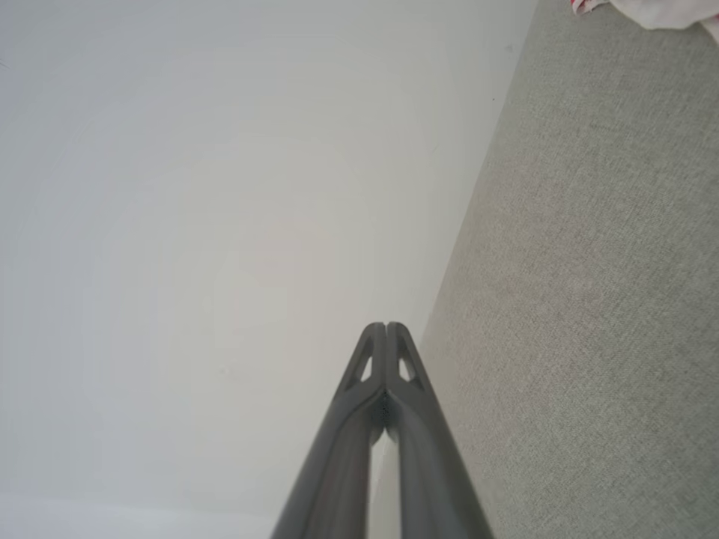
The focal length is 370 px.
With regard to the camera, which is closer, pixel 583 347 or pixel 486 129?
pixel 583 347

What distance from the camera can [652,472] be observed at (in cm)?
13.4

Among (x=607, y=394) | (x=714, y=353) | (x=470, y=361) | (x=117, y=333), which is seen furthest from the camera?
(x=117, y=333)

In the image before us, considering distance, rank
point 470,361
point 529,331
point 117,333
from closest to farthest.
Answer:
point 529,331, point 470,361, point 117,333

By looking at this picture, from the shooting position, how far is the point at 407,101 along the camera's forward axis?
1.592ft

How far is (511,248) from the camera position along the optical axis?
0.863 feet

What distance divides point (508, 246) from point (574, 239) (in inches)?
2.90

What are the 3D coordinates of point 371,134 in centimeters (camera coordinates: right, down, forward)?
(1.7, -18.4, 50.1)

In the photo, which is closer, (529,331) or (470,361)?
(529,331)

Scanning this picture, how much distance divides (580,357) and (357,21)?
0.449 m

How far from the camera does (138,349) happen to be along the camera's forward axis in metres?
0.613

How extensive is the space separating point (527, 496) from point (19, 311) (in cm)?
68.0

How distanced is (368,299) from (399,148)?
257 millimetres

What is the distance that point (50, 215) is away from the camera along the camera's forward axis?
1.572ft

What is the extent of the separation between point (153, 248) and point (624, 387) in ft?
1.858

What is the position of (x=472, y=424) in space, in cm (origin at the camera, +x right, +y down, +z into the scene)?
(8.9, 12.1, 28.2)

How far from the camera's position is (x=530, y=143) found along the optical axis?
262 mm

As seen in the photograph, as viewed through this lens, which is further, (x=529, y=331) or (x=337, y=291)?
(x=337, y=291)

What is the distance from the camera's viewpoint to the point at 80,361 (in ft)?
1.964

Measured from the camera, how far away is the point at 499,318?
0.265 metres

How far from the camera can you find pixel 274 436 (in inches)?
30.04

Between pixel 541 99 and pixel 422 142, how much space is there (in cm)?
26.2

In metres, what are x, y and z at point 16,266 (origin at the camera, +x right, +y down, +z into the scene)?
(-0.464, -0.005, 0.507)
